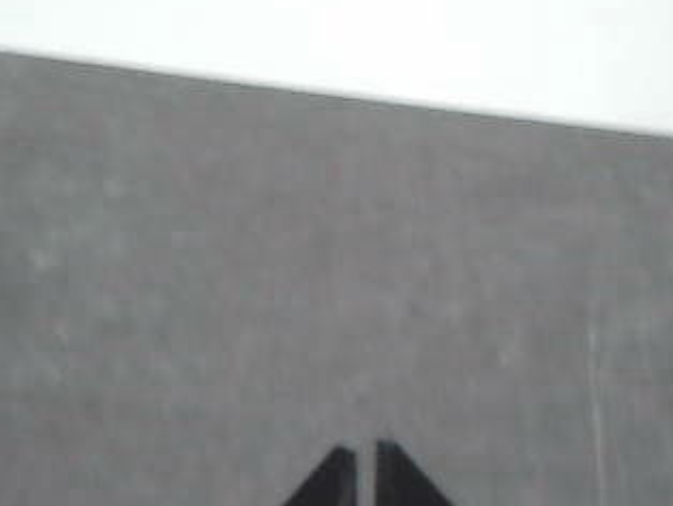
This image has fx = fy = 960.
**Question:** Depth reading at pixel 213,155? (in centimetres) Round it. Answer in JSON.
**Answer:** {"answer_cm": 61}

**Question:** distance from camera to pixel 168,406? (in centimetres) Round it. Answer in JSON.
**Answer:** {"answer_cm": 40}

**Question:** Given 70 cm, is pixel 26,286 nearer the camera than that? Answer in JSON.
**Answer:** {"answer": true}

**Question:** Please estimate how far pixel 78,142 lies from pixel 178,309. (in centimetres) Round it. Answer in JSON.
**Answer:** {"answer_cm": 19}

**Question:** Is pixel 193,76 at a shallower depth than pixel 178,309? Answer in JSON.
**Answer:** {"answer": false}

